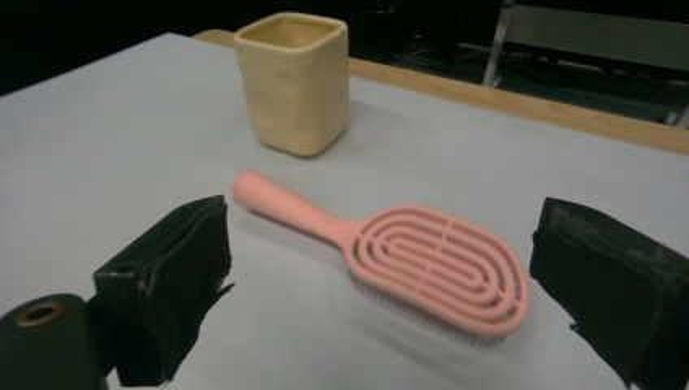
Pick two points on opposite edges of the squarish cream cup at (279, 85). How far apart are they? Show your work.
Real size ~ 9.9 cm
Edge pixels: (242, 85), (348, 85)
Size in the image = 348 - 242 = 106 px
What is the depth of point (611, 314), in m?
0.069
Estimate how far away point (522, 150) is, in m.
0.354
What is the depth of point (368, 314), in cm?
23.3
